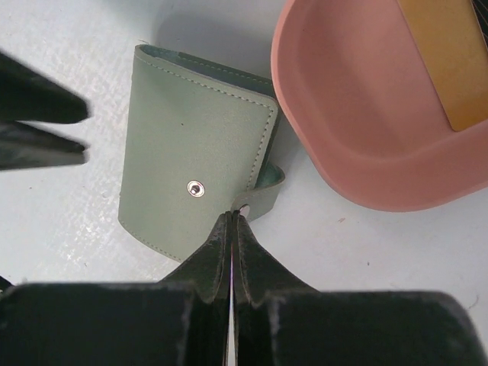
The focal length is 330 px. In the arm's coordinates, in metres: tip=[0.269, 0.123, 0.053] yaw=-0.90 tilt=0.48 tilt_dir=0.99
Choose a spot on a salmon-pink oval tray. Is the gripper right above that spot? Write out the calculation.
Salmon-pink oval tray: at (393, 159)
Spot straight below the gripper: (244, 181)
Gap right in the picture ≈ 0.074 m
Gap up in the picture ≈ 0.021 m
Picture right, in the arm's axes = (cos(yaw), sin(yaw)) = (cos(-0.90), sin(-0.90)) = (0.622, -0.783)
Picture up, in the arm's axes = (-sin(yaw), cos(yaw)) = (0.783, 0.622)
Move = gap right × picture right + gap up × picture up = 0.074 × (0.622, -0.783) + 0.021 × (0.783, 0.622) = (0.062, -0.045) m
Target = tip + move = (0.269, 0.123) + (0.062, -0.045) = (0.331, 0.078) m
Distance to move = √(0.062² + (-0.045)²) = 0.077 m
Lined up (within 0.02 m)? 0.077 ≥ 0.02, so no
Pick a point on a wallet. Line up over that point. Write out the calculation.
Wallet: at (200, 173)
Spot straight below the gripper: (244, 181)
Gap right in the picture ≈ -0.017 m
Gap up in the picture ≈ 0.017 m
Picture right, in the arm's axes = (cos(yaw), sin(yaw)) = (cos(-0.90), sin(-0.90)) = (0.622, -0.783)
Picture up, in the arm's axes = (-sin(yaw), cos(yaw)) = (0.783, 0.622)
Move = gap right × picture right + gap up × picture up = -0.017 × (0.622, -0.783) + 0.017 × (0.783, 0.622) = (0.003, 0.024) m
Target = tip + move = (0.269, 0.123) + (0.003, 0.024) = (0.272, 0.147) m
Distance to move = √(0.003² + 0.024²) = 0.024 m
Lined up already (within 0.02 m)? 0.024 ≥ 0.02, so no
